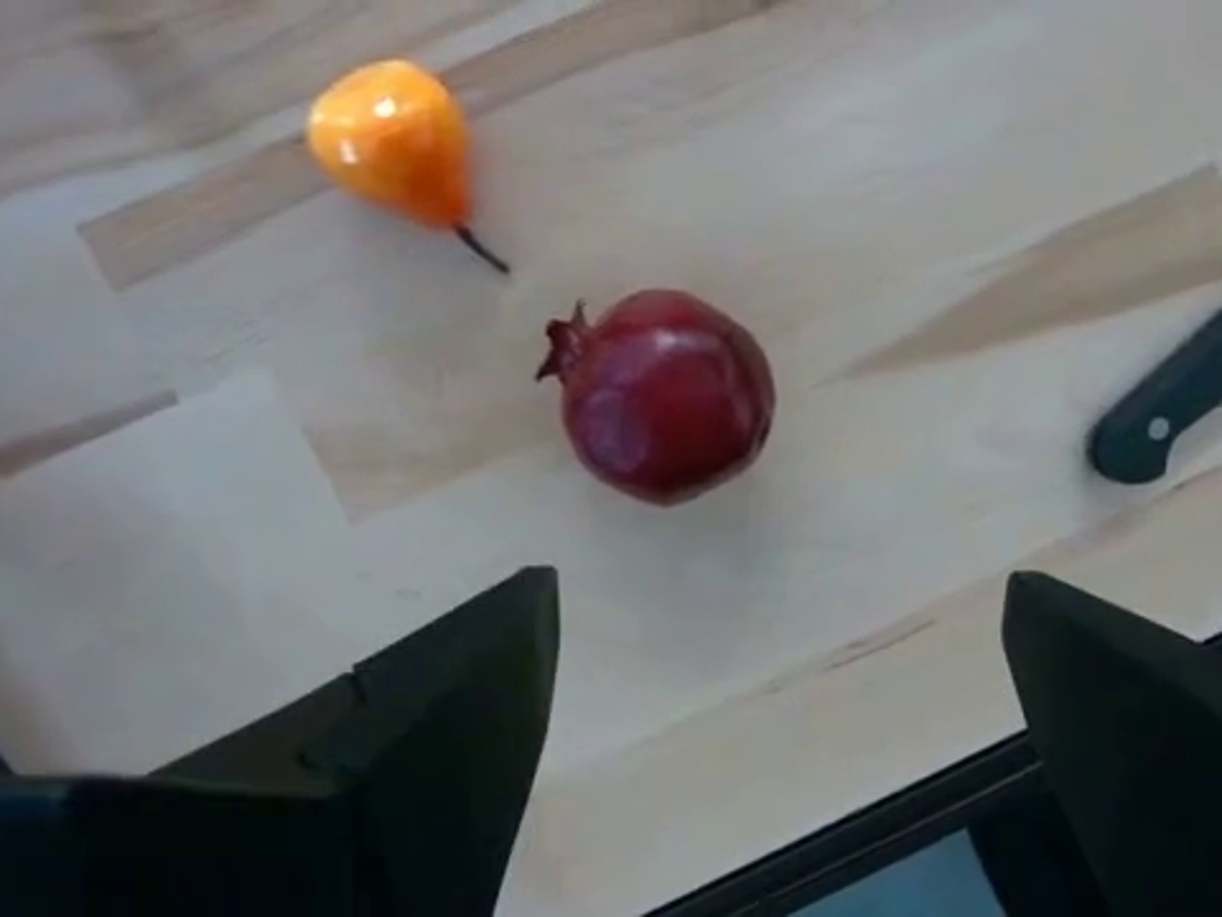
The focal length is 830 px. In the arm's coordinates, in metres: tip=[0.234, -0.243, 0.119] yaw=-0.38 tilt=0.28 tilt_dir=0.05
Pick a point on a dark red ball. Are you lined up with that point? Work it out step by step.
Dark red ball: pixel (663, 396)
Going straight down, the gripper lands at: (669, 483)
Error right in the image ≈ -0.001 m
Error up in the image ≈ 0.019 m
Image right, in the arm's axes = (cos(yaw), sin(yaw)) = (cos(-0.38), sin(-0.38)) = (0.929, -0.371)
Image up, in the arm's axes = (-sin(yaw), cos(yaw)) = (0.371, 0.929)
Move = error right * image right + error up * image up = -0.001 * (0.929, -0.371) + 0.019 * (0.371, 0.929) = (0.006, 0.018) m
New position = tip + move = (0.234, -0.243) + (0.006, 0.018) = (0.240, -0.225) m
Distance to move = sqrt(0.006^2 + 0.018^2) = 0.019 m
Lined up (within 0.02 m)? 0.019 < 0.02, so yes
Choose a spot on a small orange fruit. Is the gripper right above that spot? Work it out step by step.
Small orange fruit: pixel (393, 141)
Going straight down, the gripper lands at: (669, 483)
Error right in the image ≈ -0.052 m
Error up in the image ≈ 0.071 m
Image right, in the arm's axes = (cos(yaw), sin(yaw)) = (cos(-0.38), sin(-0.38)) = (0.929, -0.371)
Image up, in the arm's axes = (-sin(yaw), cos(yaw)) = (0.371, 0.929)
Move = error right * image right + error up * image up = -0.052 * (0.929, -0.371) + 0.071 * (0.371, 0.929) = (-0.022, 0.085) m
New position = tip + move = (0.234, -0.243) + (-0.022, 0.085) = (0.212, -0.158) m
Distance to move = sqrt((-0.022)^2 + 0.085^2) = 0.088 m
Lined up (within 0.02 m)? 0.088 >= 0.02, so no
